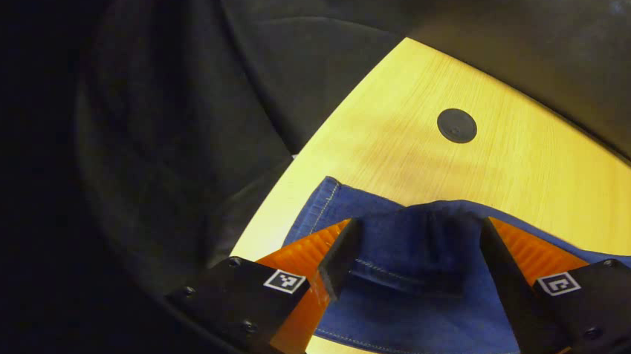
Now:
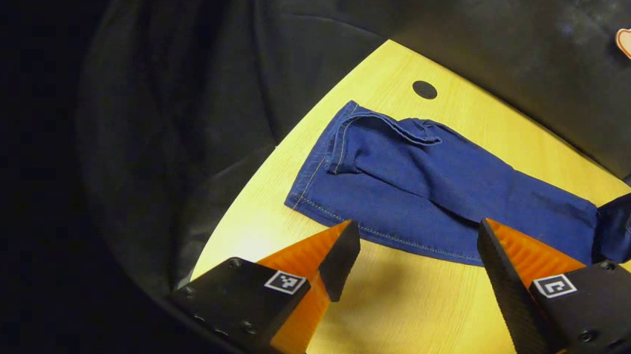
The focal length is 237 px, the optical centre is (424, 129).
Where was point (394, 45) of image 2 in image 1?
[414, 45]
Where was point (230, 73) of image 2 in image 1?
[221, 95]
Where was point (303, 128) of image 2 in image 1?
[265, 217]
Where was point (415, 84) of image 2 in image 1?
[443, 114]
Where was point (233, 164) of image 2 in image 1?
[250, 183]
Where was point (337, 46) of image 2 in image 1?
[339, 50]
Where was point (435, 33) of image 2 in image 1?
[473, 26]
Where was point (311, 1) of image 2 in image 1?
out of view
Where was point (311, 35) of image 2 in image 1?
[303, 39]
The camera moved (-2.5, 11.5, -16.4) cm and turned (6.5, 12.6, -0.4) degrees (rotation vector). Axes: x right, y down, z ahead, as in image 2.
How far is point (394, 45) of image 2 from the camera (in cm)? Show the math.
In image 1: (414, 45)
Lens distortion: too large to triangulate
Depth ≈ 53.6 cm
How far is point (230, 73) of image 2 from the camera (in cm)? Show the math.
In image 1: (221, 95)
Lens distortion: too large to triangulate
Depth ≈ 44.6 cm
